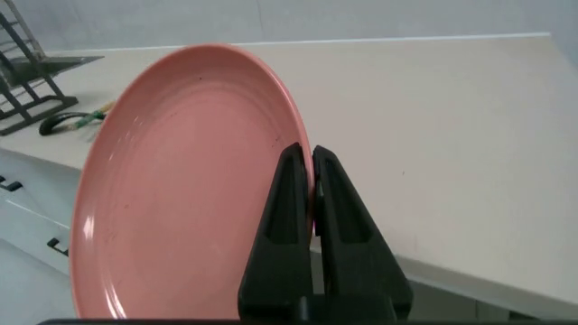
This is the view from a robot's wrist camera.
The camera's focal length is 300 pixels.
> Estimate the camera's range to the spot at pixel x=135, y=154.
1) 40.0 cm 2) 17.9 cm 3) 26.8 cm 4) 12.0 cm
2)
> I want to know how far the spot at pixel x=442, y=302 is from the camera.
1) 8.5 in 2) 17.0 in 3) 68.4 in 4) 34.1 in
1)
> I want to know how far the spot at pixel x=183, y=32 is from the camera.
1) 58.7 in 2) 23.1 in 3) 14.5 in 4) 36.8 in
4)
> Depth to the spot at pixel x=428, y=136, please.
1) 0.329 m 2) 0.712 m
1)
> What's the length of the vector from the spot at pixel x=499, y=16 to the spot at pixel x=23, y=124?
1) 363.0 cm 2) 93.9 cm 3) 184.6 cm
2)
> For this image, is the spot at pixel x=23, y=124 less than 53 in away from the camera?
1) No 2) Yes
2)
